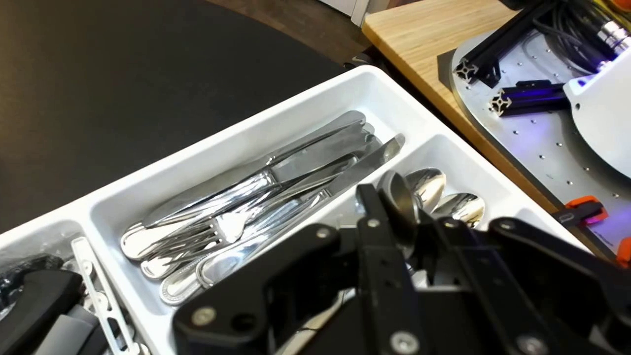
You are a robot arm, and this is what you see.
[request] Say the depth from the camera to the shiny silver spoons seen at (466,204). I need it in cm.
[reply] 31.1 cm
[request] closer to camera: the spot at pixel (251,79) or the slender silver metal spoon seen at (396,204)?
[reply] the slender silver metal spoon seen at (396,204)
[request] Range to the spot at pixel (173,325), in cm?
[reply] 8.1 cm
